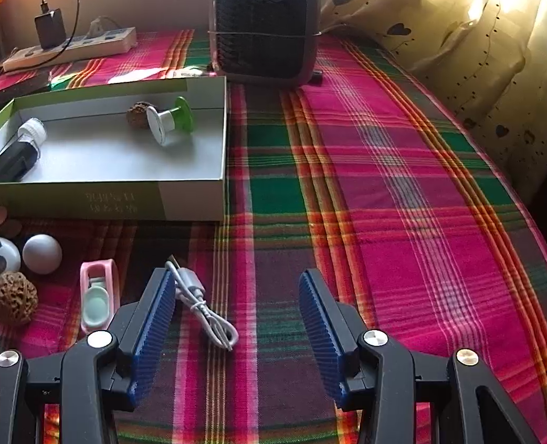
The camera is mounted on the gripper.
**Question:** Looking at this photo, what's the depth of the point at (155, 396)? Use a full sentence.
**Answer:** The range from the camera to the point at (155, 396) is 13.1cm.

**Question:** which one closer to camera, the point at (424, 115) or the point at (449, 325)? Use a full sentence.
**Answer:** Of the point at (424, 115) and the point at (449, 325), the one in front from the camera's view is the point at (449, 325).

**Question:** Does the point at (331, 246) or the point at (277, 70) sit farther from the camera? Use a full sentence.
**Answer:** Between the point at (277, 70) and the point at (331, 246), the one that lies farther from the camera is the point at (277, 70).

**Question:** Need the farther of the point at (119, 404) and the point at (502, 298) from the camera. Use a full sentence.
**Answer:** Of the point at (119, 404) and the point at (502, 298), the more distant from the viewpoint is the point at (502, 298).

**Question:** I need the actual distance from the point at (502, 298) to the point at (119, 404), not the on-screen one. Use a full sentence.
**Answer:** As the crow flies, the point at (502, 298) to the point at (119, 404) is 22.6cm.

